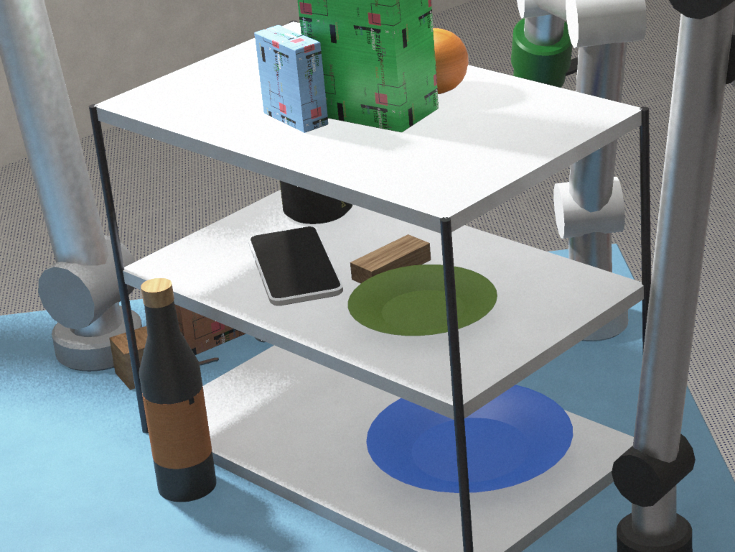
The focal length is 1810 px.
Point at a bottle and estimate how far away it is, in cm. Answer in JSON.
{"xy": [174, 401], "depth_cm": 176.1}
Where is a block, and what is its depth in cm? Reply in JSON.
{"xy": [391, 258], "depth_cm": 178.1}
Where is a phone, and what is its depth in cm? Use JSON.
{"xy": [295, 266], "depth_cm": 180.8}
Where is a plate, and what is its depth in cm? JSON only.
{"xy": [419, 300], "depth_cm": 173.1}
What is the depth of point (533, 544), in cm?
170.3
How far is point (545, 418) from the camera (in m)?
1.842
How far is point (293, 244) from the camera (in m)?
1.851
